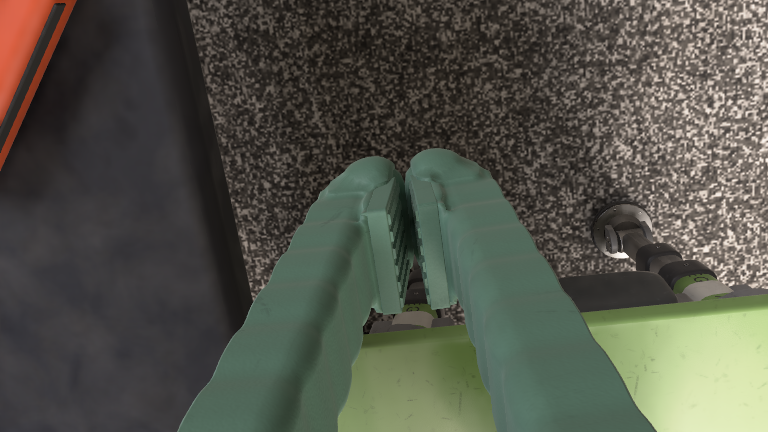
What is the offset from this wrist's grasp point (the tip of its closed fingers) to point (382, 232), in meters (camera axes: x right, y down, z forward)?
(-0.009, 0.004, -0.036)

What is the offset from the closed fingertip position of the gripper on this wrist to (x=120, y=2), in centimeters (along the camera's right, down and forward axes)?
(-14.8, -11.4, 14.5)

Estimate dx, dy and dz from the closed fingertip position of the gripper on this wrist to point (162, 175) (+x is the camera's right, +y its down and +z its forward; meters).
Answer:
(-0.135, -0.024, 0.175)

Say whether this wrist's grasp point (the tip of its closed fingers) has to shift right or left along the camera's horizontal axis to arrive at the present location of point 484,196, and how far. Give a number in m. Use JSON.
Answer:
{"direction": "right", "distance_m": 0.020}

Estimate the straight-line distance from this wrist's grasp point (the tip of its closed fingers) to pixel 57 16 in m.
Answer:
0.235

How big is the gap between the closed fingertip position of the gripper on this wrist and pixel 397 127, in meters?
0.920

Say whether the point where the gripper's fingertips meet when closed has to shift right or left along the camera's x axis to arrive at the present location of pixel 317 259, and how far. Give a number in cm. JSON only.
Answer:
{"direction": "left", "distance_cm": 2.4}

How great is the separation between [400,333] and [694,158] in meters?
0.674

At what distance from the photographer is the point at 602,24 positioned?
1074 mm

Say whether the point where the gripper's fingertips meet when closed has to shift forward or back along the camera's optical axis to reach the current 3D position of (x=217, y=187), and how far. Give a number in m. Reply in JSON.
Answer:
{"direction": "forward", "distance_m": 0.193}

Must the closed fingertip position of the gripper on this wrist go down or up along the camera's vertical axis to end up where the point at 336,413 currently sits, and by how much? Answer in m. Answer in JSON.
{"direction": "down", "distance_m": 0.041}

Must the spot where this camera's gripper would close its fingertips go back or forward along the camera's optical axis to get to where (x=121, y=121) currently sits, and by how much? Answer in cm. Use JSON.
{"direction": "forward", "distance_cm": 16.6}

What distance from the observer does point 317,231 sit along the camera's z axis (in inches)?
7.52

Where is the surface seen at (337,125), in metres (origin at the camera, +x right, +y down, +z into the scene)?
(-0.075, -0.145, 1.147)

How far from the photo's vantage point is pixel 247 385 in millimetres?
123

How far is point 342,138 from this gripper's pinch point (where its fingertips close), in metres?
0.932

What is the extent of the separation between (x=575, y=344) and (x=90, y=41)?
13.63 inches

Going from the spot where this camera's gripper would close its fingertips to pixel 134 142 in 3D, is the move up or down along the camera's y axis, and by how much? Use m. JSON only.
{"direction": "up", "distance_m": 0.042}

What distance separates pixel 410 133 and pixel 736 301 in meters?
0.596

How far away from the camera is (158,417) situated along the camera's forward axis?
1.518 ft
